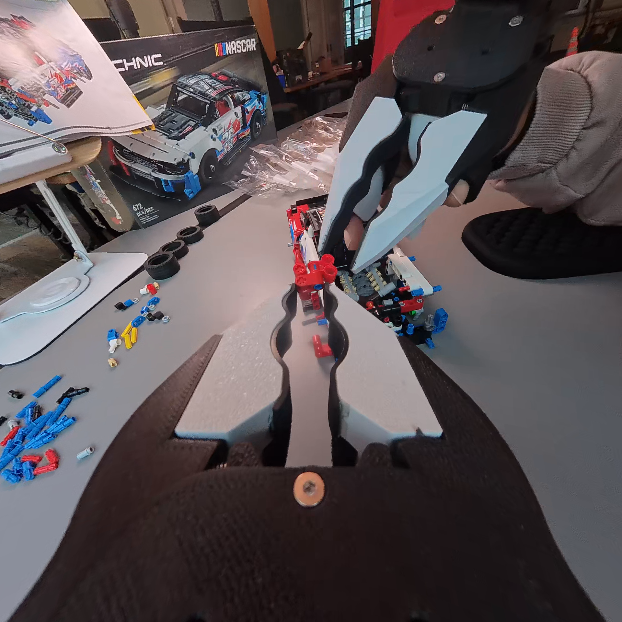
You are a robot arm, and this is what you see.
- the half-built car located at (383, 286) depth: 24 centimeters
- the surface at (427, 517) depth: 5 centimeters
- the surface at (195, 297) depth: 33 centimeters
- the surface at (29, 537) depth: 17 centimeters
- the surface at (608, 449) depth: 16 centimeters
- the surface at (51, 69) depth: 33 centimeters
